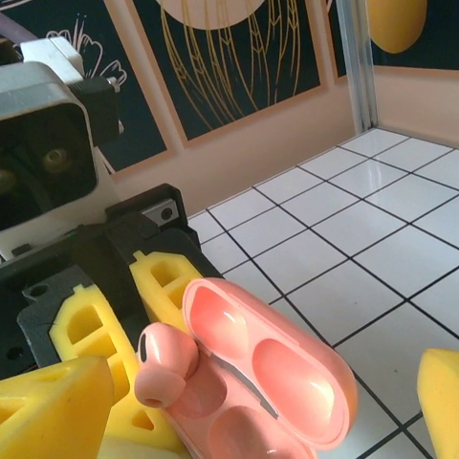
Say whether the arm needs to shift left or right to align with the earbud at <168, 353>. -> left
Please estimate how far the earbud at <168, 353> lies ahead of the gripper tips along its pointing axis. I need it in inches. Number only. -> 0.3
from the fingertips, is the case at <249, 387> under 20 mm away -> Yes.
